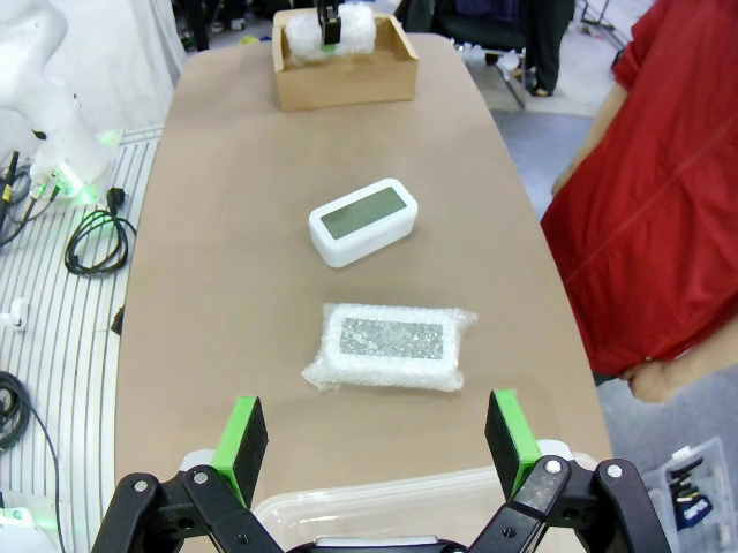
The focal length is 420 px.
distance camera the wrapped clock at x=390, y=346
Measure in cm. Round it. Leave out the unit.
44
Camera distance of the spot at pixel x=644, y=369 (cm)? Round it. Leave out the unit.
60
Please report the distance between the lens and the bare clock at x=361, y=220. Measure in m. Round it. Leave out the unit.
0.52
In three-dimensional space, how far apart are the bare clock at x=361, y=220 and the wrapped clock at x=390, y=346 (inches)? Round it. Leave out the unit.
7
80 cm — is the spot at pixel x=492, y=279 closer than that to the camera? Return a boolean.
true
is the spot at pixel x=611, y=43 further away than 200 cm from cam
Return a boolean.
true
